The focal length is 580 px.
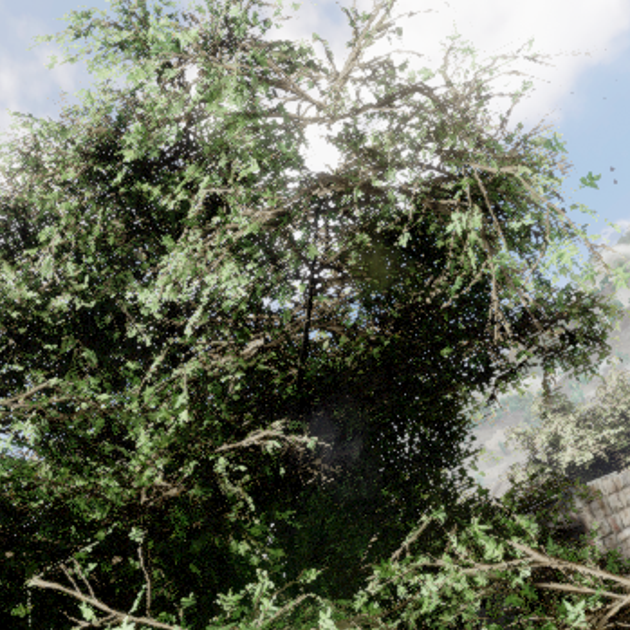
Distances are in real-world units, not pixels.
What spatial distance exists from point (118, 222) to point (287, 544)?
11.1 feet

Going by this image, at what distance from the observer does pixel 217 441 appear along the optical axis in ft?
15.5

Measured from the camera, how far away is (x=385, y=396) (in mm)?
4450

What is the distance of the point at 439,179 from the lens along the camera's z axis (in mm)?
3708

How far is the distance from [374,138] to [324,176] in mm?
867

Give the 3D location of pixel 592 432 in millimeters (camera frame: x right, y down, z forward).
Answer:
(11165, 4700, 22173)

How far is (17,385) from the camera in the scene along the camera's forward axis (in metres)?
5.99

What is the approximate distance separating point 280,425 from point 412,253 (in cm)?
174

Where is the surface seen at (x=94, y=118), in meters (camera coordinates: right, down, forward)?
(-1.76, -1.58, 4.90)

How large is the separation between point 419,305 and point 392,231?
151 centimetres

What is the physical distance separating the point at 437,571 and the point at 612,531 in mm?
10242

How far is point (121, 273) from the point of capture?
5.66 m

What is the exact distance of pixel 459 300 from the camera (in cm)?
485

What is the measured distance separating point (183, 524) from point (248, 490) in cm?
70

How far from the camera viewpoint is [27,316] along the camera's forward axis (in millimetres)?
5308

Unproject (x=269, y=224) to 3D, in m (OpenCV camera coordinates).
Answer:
(-0.29, -0.61, 4.00)

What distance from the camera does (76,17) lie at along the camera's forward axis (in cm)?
511

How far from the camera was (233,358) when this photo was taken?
4.78 m
